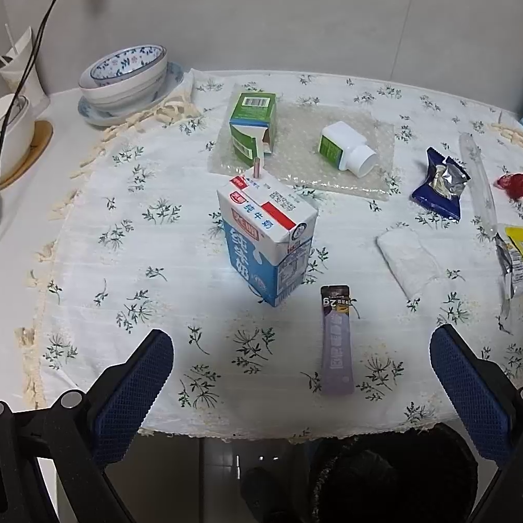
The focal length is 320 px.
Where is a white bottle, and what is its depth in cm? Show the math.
Location: (345, 147)
Edge pixels: (323, 128), (370, 170)
Size in the image = sqrt((370 - 323)^2 + (170 - 128)^2) = 63 px
Real size: about 7.6 cm
Depth = focal length * real size / size in the image = 320 * 7.6 / 63 = 38.6 cm
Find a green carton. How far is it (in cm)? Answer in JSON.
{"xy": [250, 121], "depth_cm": 35.1}
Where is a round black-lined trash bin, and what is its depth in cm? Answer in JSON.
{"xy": [391, 497], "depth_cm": 52.4}
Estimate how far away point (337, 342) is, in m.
0.271
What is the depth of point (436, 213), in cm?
36.8
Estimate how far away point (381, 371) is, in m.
0.263
